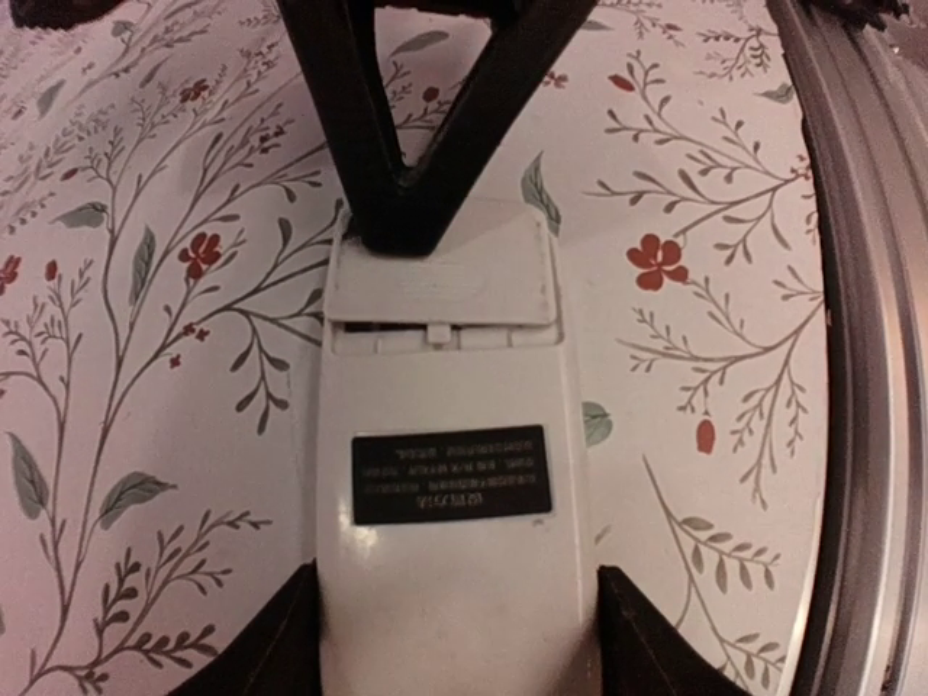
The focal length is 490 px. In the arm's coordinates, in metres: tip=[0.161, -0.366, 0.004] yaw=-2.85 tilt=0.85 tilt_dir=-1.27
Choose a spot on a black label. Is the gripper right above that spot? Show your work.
Black label: at (471, 474)
Spot straight below the gripper: (461, 591)
Gap right in the picture ≈ 0.002 m
Gap up in the picture ≈ 0.023 m
Picture right, in the arm's axes = (cos(yaw), sin(yaw)) = (cos(-2.85), sin(-2.85)) = (-0.958, -0.287)
Picture up, in the arm's axes = (-sin(yaw), cos(yaw)) = (0.287, -0.958)
Move = gap right × picture right + gap up × picture up = 0.002 × (-0.958, -0.287) + 0.023 × (0.287, -0.958) = (0.005, -0.023) m
Goal = tip + move = (0.161, -0.366) + (0.005, -0.023) = (0.166, -0.389) m
Distance to move = √(0.005² + (-0.023)²) = 0.024 m
Lined up (within 0.02 m)? 0.024 ≥ 0.02, so no
